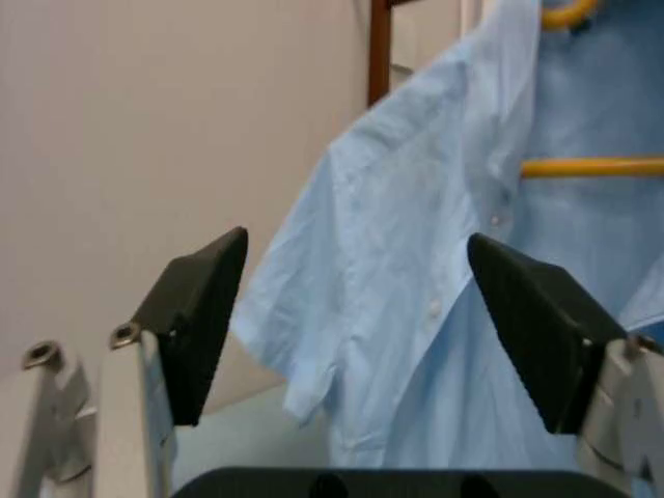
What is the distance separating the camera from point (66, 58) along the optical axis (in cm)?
45.6

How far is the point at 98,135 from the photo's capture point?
0.487m

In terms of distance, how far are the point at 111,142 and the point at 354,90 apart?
0.517 m

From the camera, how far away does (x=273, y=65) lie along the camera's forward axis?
0.658 m

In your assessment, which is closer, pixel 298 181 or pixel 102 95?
pixel 102 95

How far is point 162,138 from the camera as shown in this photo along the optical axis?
1.776ft

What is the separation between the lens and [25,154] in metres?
0.439

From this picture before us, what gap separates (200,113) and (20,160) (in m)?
0.248

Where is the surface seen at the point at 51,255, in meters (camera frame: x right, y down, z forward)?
(-0.393, 0.006, 0.469)

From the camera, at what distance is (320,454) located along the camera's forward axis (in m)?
0.672

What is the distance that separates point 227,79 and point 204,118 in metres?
0.071

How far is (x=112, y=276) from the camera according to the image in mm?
519

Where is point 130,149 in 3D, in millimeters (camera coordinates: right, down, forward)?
(-308, -116, 514)

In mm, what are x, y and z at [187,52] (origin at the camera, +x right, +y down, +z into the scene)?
(-236, -245, 552)

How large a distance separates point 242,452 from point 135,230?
1.135ft

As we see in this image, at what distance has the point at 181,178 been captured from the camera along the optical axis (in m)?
0.567

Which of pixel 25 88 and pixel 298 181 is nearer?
pixel 25 88

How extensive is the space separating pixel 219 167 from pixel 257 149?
0.270 feet

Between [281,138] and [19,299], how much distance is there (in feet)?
1.496

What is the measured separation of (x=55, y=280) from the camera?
475mm
